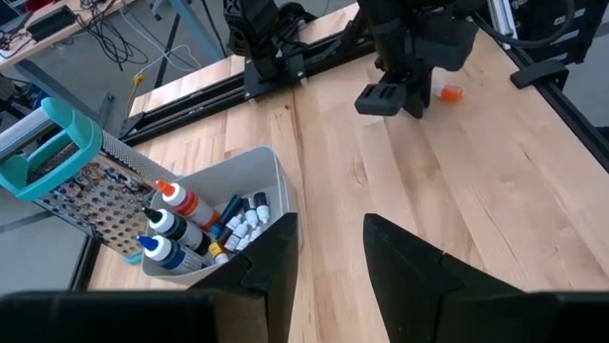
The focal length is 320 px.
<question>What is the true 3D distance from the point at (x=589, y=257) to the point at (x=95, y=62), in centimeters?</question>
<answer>429.1</answer>
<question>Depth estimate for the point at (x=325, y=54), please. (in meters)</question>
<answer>0.592</answer>
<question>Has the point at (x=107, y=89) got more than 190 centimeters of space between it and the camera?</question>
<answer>yes</answer>
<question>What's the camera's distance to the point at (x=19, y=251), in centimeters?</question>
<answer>213.5</answer>
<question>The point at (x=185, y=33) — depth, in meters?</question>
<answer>3.124</answer>
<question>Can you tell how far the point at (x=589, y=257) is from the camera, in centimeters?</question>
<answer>30.2</answer>
